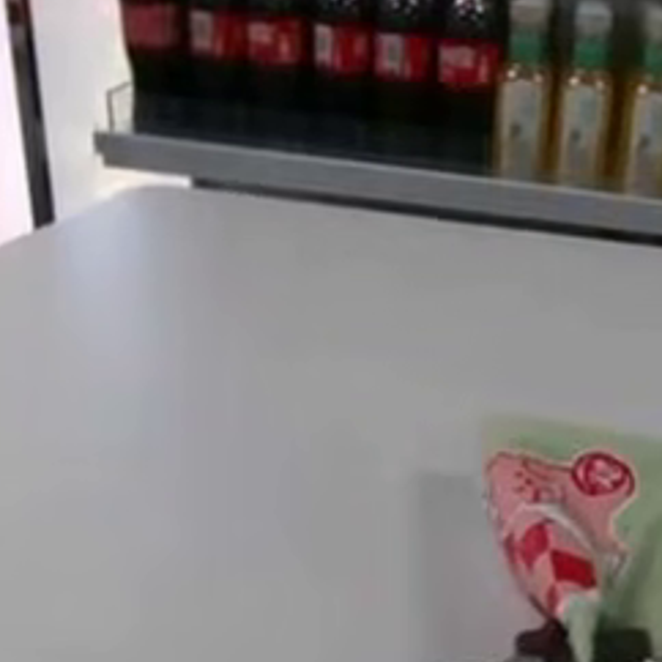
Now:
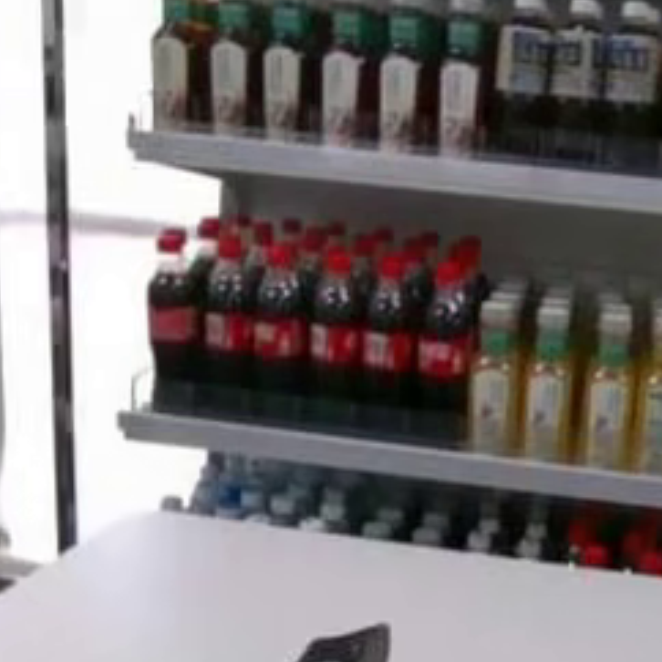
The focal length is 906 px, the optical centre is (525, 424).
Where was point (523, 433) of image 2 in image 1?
[556, 156]
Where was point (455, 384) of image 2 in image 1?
[480, 97]
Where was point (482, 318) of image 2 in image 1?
[512, 18]
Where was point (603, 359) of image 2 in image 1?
[647, 68]
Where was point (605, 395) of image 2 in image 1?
[649, 110]
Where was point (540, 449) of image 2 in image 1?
[574, 175]
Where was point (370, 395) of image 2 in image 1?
[383, 111]
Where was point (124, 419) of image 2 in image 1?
[102, 141]
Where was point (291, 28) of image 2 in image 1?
out of view
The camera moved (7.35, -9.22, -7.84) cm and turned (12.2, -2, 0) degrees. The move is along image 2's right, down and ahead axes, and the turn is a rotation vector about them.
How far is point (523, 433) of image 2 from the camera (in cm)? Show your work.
Same point in image 1: (556, 156)
Lens distortion: small
With the camera's turn undone = (556, 156) rotated by (-12.2, 2, 0) degrees = (586, 356)
Shift in y = 356 - 433 = -77 px
Pixels from centre = 356 - 424 = -68 px
Depth = (focal length × move down - pixels from centre × move ahead) / shift = (906 × (-9.22) - (-68) × (-7.84)) / (-77) = (-8353.32 - 533.12) / (-77) = -8886.44 / (-77) = 115.4 cm
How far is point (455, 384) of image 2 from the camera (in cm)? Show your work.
Same point in image 1: (480, 97)
Lens distortion: small
With the camera's turn undone = (480, 97) rotated by (-12.2, 2, 0) degrees = (513, 303)
Shift in y = 303 - 384 = -81 px
Pixels from centre = 303 - 424 = -121 px
Depth = (focal length × move down - pixels from centre × move ahead) / shift = (906 × (-9.22) - (-121) × (-7.84)) / (-81) = (-8353.32 - 948.64) / (-81) = -9301.96 / (-81) = 114.8 cm
